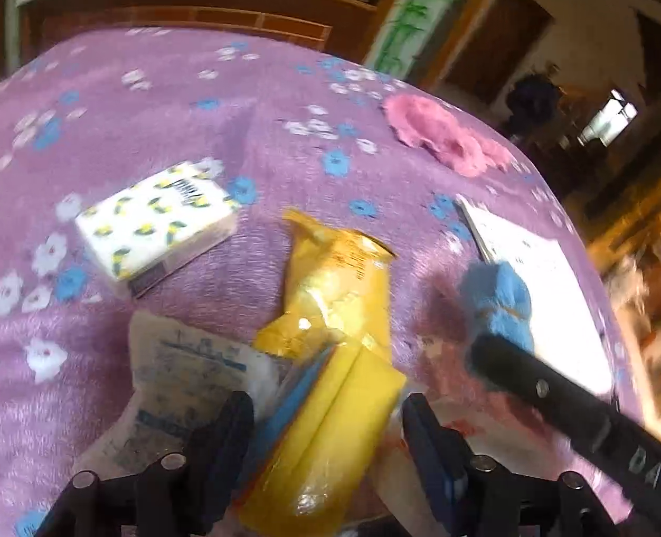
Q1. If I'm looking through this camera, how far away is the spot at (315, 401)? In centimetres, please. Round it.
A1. 11 centimetres

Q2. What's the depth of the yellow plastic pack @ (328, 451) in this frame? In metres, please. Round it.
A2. 0.10 metres

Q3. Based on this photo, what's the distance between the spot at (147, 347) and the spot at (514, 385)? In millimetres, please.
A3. 143 millimetres

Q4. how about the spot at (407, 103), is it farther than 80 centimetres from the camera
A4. No

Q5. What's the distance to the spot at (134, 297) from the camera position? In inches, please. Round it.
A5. 5 inches

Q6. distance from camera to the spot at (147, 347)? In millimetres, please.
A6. 105 millimetres

